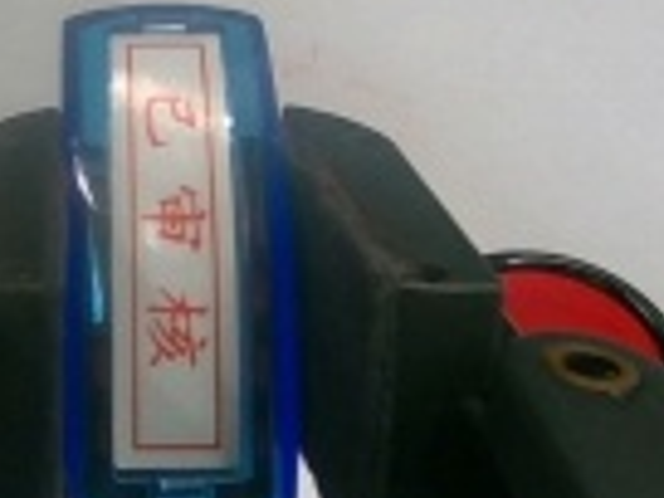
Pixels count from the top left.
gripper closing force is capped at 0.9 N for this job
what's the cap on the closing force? it's capped at 0.9 N.
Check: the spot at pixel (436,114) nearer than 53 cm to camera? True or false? true
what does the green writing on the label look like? the writing is actually red, not green, and it's in chinese characters.
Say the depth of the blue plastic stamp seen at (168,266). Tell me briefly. Looks like 8.8 cm.
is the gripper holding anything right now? it looks like it has a blue plastic object with a white label between its jaws.
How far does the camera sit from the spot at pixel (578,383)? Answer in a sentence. The depth is 7.6 cm.
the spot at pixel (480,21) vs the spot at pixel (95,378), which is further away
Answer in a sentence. The farther one is the spot at pixel (480,21).
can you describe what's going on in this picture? a blue, partly see-through plastic object with a white label sits between two dark gripper jaws. the label has a red border and red chinese characters on it. the background is a plain pale surface, and there's something round with a red part and a black rim off to the right.
